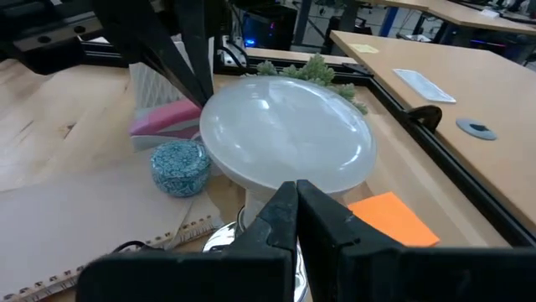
Only counting the approach direction, the globe at x=285, y=135 is forward of the fingertip plane by 3 cm.
The gripper, to aim squarely at the globe at x=285, y=135, must move in the image up.
